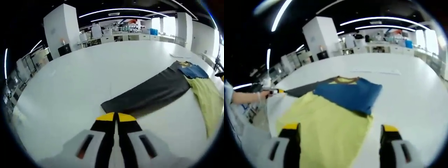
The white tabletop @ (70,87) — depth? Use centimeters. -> The depth is 25.7 centimeters.
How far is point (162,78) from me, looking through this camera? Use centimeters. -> The depth is 22.8 centimeters.
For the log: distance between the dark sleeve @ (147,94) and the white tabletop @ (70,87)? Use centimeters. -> That's roughly 27.7 centimeters.
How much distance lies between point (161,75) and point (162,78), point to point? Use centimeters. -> Somewhere around 2.2 centimeters.
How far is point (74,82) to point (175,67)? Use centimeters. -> It's about 48.6 centimeters.
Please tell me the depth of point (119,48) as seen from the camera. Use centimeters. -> Estimated at 54.9 centimeters.
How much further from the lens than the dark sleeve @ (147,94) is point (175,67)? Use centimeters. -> By about 8.8 centimeters.
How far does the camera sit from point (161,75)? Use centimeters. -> Maybe 24.4 centimeters.
